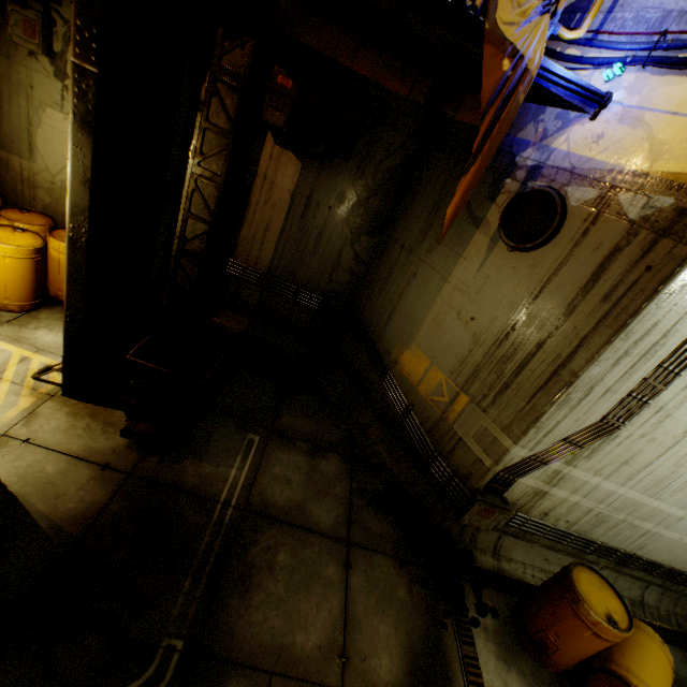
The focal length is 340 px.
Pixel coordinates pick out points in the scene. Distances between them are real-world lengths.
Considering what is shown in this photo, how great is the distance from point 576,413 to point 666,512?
8.38 feet

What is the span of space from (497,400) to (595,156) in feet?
10.5

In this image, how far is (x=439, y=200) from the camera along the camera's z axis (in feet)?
18.7

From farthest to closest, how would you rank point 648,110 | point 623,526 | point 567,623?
point 623,526 → point 567,623 → point 648,110

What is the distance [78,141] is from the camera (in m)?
3.28

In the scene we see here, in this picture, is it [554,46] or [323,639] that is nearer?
[323,639]

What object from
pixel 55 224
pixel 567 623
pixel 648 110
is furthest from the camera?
pixel 55 224

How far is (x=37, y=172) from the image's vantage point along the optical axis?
6539 mm

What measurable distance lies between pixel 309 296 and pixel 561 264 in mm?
4610

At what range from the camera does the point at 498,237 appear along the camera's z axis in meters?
4.88

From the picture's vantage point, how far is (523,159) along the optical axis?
4641 mm

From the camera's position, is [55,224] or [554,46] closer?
[554,46]

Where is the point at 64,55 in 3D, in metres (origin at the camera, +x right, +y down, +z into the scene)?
(-4.58, -4.74, 5.65)

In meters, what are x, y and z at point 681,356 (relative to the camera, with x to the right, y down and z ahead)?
(3.75, 0.15, 3.81)

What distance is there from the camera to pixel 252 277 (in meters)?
7.21

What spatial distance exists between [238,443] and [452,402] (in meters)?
3.40

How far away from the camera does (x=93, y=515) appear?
379cm

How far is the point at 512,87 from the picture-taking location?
388cm

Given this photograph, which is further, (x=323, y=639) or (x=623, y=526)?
(x=623, y=526)

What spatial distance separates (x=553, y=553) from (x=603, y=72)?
22.2ft

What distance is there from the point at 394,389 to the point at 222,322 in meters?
4.13

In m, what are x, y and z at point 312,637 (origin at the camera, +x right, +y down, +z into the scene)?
(-0.33, 3.16, 3.70)

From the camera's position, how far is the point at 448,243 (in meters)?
5.53
